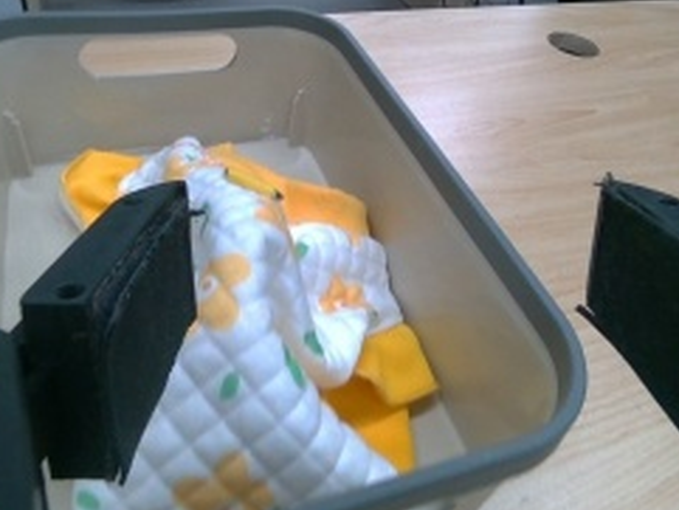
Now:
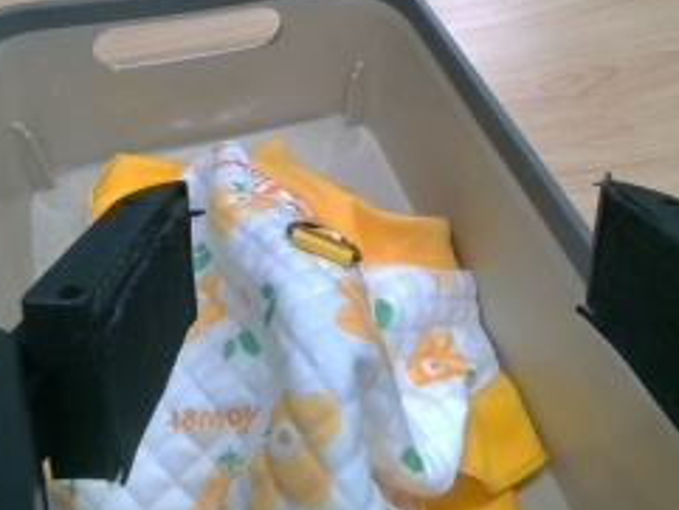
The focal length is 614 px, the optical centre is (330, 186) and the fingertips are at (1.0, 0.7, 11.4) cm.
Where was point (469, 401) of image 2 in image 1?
[370, 332]
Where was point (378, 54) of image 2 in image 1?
[316, 83]
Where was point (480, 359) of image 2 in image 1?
[385, 308]
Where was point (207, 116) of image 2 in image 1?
[168, 128]
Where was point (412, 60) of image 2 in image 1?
[341, 81]
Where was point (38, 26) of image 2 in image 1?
[36, 31]
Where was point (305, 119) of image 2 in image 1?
[253, 139]
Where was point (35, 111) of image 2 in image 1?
[24, 105]
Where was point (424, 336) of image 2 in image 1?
[336, 281]
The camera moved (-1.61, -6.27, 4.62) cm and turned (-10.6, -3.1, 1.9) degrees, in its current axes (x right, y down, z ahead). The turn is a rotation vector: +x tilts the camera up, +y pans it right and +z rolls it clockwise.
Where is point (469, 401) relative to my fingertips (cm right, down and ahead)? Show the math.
Same point in image 1: (370, 332)
Lens distortion: small
Corrected for the turn = (370, 332) rotated by (10.6, 3.1, -1.9) degrees = (405, 214)
Disparity in y = 214 - 401 = -187 px
Pixels from centre = 214 - 186 = 28 px
Depth = (focal length × move down - pixels from centre × move ahead) / disparity = (614 × (-6.27) - 28 × 4.62) / (-187) = (-3849.78 - 129.36) / (-187) = -3979.14 / (-187) = 21.3 cm
Right of the camera = (x - centre x) × depth / focal length = (469 - 330) × 21.3 / 614 = 4.8 cm
Down from the camera = (y - centre y) × depth / focal length = (401 - 186) × 21.3 / 614 = 7.5 cm
From the fingertips = (right, down, depth) - fingertips = (4.8, 7.5, 21.3) - (1.0, 0.7, 11.4) = (3.8, 6.8, 9.9) cm
Between the fingers? no
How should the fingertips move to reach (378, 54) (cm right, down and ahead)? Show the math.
Same point in image 1: (316, 83)
Lens distortion: small
Corrected for the turn = (316, 83) rotated by (10.6, 3.1, -1.9) degrees = (344, -39)
Disparity in y = -39 - 54 = -93 px
Pixels from centre = -39 - 186 = -225 px
Depth = (focal length × move down - pixels from centre × move ahead) / disparity = (614 × (-6.27) - (-225) × 4.62) / (-93) = (-3849.78 - (-1039.5)) / (-93) = -2810.28 / (-93) = 30.2 cm
Right of the camera = (x - centre x) × depth / focal length = (378 - 330) × 30.2 / 614 = 2.4 cm
Down from the camera = (y - centre y) × depth / focal length = (54 - 186) × 30.2 / 614 = -6.5 cm
From the fingertips = (right, down, depth) - fingertips = (2.4, -6.5, 30.2) - (1.0, 0.7, 11.4) = (1.4, -7.2, 18.8) cm
Between the fingers? no
